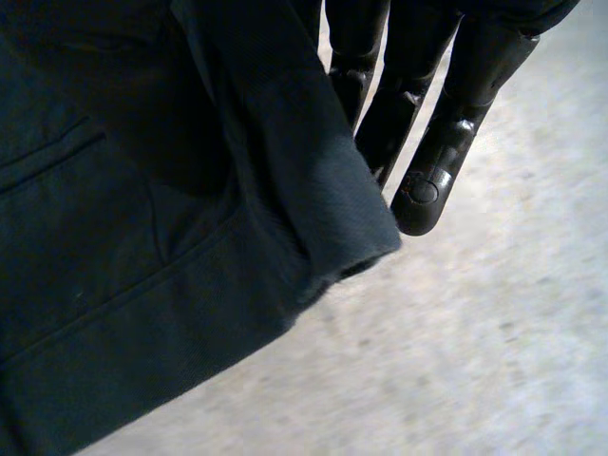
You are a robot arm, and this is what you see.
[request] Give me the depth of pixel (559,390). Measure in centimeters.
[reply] 61.8
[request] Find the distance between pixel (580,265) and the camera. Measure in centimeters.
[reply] 71.5
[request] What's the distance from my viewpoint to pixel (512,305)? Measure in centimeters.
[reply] 64.4
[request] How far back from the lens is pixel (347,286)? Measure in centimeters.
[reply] 57.0
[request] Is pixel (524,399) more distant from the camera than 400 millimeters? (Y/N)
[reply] Y
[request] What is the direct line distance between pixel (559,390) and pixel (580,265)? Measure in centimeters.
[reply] 24.7
